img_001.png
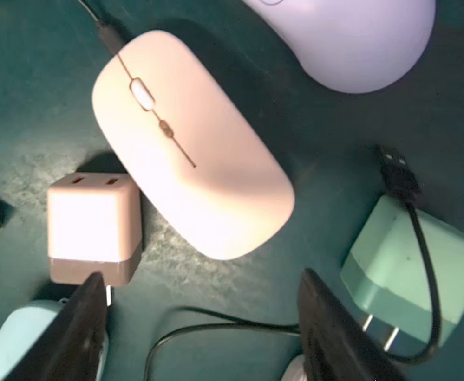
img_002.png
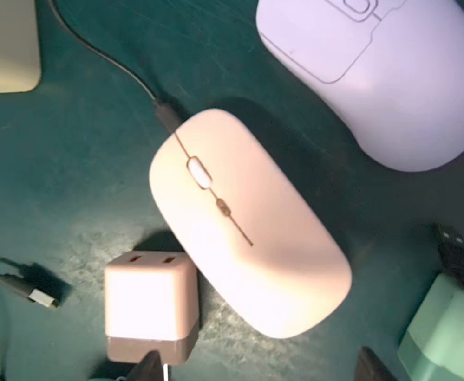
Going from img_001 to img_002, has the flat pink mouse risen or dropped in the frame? Dropped
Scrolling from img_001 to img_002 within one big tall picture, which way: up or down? Up
